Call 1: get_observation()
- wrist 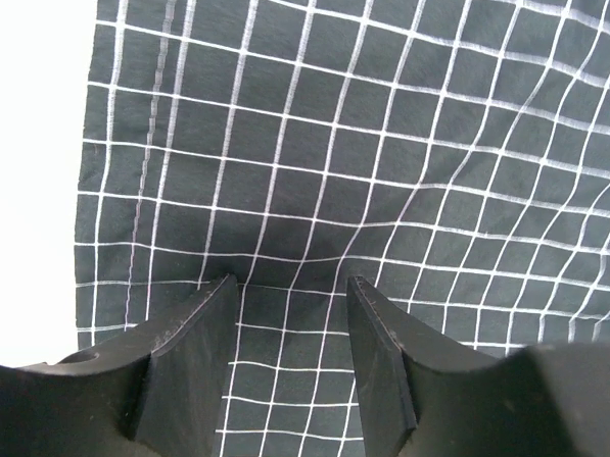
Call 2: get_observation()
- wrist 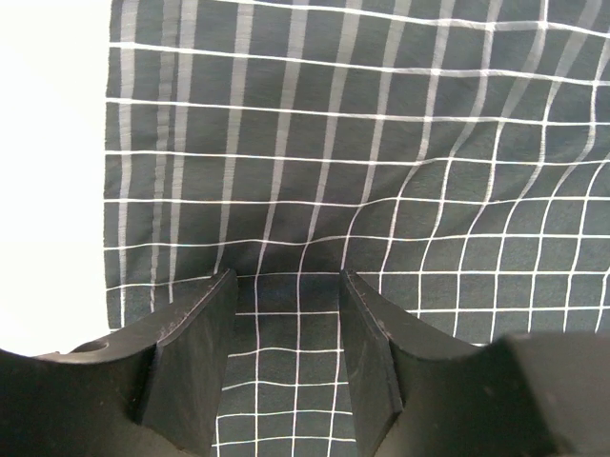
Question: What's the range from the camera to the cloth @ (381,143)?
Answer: Estimated at 137mm.

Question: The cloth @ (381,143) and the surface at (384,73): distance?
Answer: Best guess: 24mm.

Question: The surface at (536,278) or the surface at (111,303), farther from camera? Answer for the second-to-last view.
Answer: It would be the surface at (536,278).

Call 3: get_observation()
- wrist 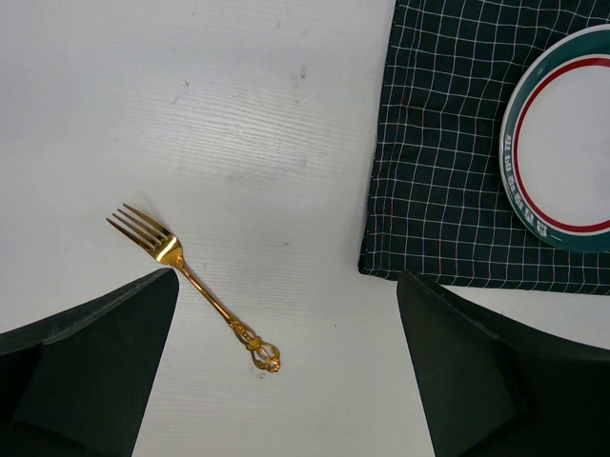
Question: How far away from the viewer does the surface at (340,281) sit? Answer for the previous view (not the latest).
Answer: I'd estimate 153mm.

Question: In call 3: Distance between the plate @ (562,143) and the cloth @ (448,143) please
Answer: Approximately 111mm.

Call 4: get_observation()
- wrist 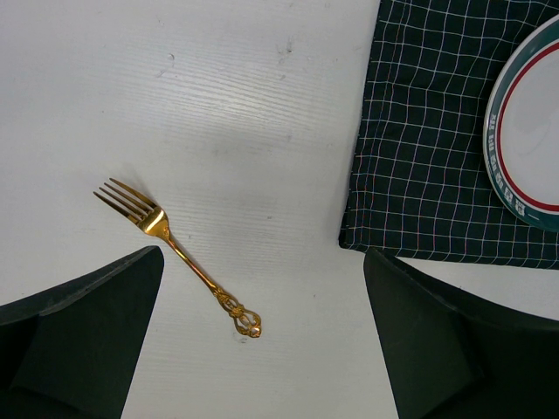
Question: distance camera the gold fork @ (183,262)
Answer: Close to 318mm.

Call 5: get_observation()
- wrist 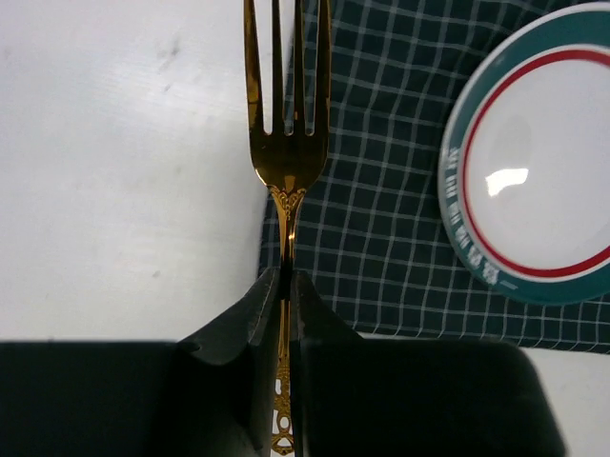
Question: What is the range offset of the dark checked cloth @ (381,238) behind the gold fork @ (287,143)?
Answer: It's 137mm farther away.

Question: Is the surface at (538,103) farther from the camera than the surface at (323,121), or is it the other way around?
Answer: The surface at (538,103) sits farther back.

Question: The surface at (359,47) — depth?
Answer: About 229mm.

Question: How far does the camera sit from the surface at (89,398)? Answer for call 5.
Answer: 31mm.

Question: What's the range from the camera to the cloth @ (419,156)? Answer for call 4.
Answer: It's roughly 309mm from the lens.

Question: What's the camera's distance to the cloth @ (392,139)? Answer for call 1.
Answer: I'd estimate 141mm.

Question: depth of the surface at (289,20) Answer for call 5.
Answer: Roughly 225mm.

